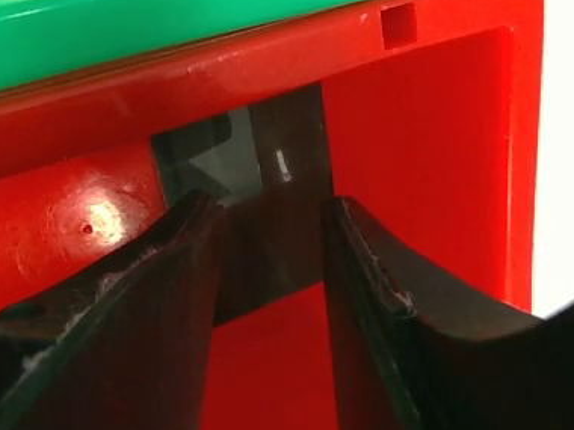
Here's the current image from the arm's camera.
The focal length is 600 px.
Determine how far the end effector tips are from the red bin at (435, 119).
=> About 4.7 cm straight-line.
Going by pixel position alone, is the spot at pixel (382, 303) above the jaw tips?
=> No.
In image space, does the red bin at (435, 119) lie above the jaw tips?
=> Yes.
